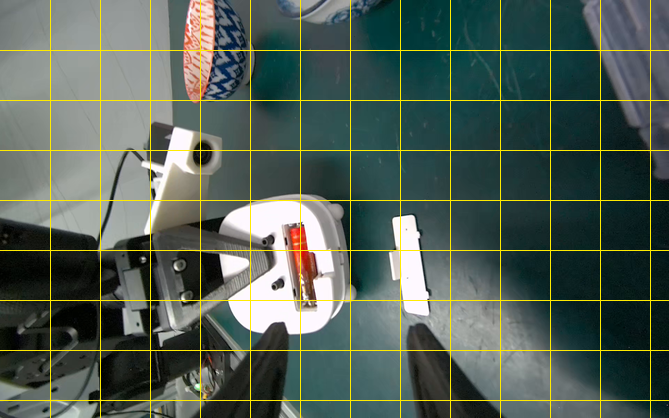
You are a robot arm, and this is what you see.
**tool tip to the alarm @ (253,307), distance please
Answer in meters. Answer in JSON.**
{"value_m": 0.101}

